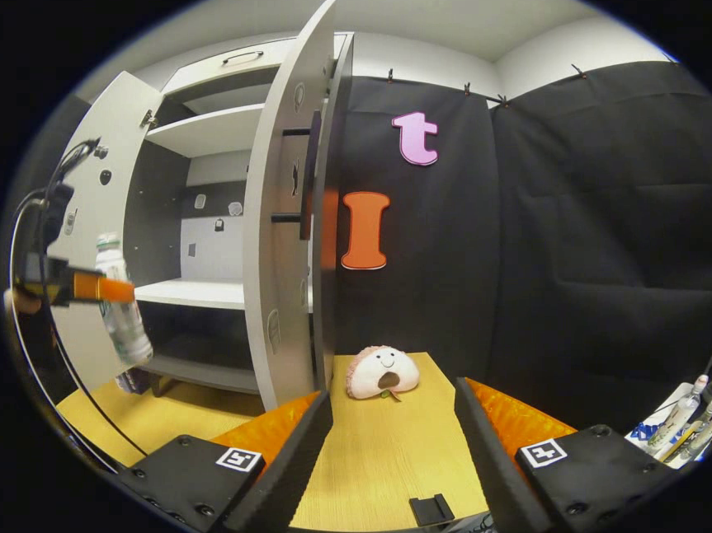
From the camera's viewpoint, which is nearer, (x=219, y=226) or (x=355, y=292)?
(x=219, y=226)

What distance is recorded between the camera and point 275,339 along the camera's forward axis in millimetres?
252

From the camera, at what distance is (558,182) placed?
0.730 meters

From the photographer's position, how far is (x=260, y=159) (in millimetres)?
197

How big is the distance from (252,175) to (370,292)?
2.606 ft

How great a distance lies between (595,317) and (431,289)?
65.1 cm

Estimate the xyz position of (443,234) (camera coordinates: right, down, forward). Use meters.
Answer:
(0.337, -0.145, 0.972)

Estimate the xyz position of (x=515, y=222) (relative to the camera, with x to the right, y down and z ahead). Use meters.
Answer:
(0.662, -0.218, 0.943)

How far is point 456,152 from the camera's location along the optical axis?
0.958 metres

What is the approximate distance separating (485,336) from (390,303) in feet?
1.605

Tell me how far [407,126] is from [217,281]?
3.180ft

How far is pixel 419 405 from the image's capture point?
2.140ft

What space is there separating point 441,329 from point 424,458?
0.653 m

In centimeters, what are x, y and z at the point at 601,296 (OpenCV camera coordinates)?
(81.9, 10.7, 58.5)

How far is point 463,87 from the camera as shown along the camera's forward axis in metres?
0.997

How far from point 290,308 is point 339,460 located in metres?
0.424

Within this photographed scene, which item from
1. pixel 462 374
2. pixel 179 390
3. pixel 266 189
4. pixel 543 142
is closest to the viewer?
pixel 266 189

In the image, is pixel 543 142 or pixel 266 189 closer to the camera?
pixel 266 189

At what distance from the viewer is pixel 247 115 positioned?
498mm

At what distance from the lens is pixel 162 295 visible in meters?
0.485

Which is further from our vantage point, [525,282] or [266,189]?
[525,282]

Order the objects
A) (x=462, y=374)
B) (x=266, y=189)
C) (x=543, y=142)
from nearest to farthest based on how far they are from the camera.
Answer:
(x=266, y=189)
(x=543, y=142)
(x=462, y=374)

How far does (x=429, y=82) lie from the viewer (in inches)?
38.40
